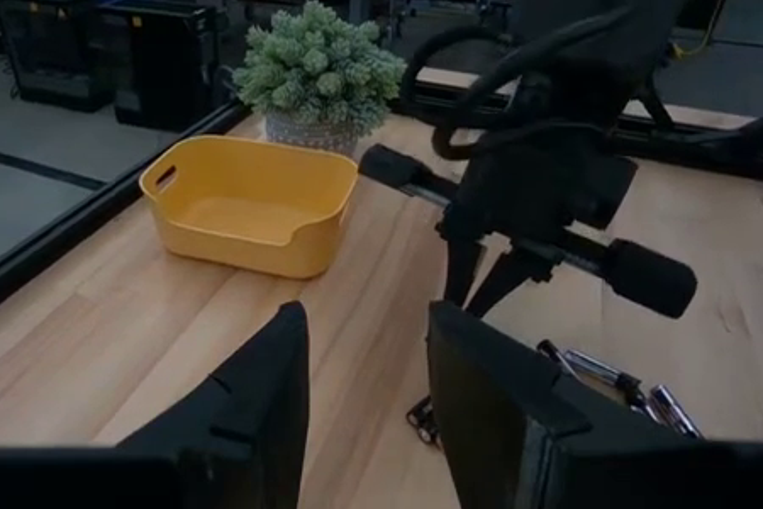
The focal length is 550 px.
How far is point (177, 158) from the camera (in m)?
0.45
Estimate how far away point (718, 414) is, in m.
0.31
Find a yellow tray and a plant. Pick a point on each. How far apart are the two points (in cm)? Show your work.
Yellow tray: at (246, 195), depth ≈ 48.1 cm
Plant: at (317, 77), depth ≈ 46.8 cm
Gap in the image plane ≈ 11.8 cm
Depth gap = 48.1 - 46.8 = 1.3 cm
Straight-line distance = √(gap in the image plane² + depth gap²) = √(11.8² + 1.3²) = 11.9 cm
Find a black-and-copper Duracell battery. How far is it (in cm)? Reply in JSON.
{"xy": [665, 402], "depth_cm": 30.9}
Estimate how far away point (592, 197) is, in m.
0.25
